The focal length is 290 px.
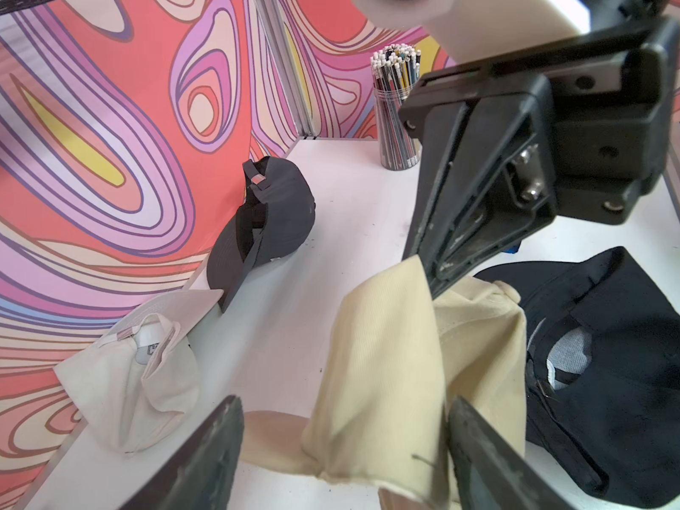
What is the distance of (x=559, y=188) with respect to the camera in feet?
0.42

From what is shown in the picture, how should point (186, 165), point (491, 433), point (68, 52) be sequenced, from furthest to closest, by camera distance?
point (186, 165)
point (68, 52)
point (491, 433)

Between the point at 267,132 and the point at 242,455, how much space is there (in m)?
0.70

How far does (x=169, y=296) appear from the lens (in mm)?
493

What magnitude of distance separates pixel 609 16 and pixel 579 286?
0.26 m

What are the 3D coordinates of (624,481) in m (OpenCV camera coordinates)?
(0.209, 0.156, 0.210)

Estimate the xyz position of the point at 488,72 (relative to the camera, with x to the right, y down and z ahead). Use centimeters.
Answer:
(6.4, -7.4, 12.3)

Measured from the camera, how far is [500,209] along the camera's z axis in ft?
0.46

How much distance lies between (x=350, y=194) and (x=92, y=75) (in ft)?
1.39

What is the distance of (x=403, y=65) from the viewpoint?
0.45m

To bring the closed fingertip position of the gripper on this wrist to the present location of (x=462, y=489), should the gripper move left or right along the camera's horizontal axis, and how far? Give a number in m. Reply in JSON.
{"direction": "right", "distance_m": 0.033}

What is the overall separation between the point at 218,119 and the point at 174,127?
9.8 cm

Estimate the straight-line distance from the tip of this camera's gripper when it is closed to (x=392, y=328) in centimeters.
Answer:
3.1

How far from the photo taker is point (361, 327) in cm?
10.2

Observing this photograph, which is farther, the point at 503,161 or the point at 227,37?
the point at 227,37

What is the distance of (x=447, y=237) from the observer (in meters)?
0.12

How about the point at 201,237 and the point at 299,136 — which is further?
the point at 299,136

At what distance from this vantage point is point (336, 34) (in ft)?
2.00

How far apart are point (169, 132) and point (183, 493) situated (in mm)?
551

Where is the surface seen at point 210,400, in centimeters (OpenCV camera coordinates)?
(-17.0, 18.0, 37.9)

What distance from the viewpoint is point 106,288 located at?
0.44 metres

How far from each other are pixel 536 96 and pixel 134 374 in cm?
52.0

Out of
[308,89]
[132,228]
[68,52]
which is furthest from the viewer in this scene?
[308,89]

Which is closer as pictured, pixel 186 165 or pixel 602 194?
pixel 602 194

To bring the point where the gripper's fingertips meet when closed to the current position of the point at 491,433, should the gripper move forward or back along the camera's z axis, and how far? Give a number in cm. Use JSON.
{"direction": "back", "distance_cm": 2.3}

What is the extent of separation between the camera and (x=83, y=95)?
0.38 meters

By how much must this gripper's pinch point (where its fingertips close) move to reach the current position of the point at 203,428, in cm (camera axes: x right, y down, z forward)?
(-4.0, -0.2, -1.3)
